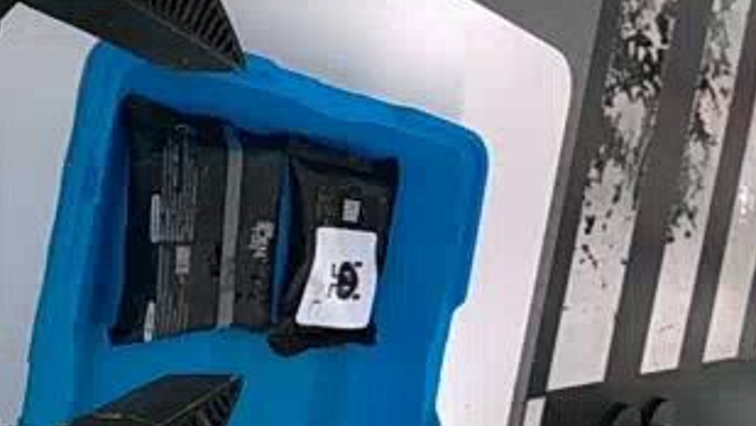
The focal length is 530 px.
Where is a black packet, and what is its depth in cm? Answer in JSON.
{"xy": [206, 170], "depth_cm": 28.5}
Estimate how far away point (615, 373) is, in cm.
227.0
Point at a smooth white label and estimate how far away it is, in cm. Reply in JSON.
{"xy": [336, 304], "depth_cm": 33.9}
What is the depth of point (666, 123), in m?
2.239
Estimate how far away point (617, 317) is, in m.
2.207
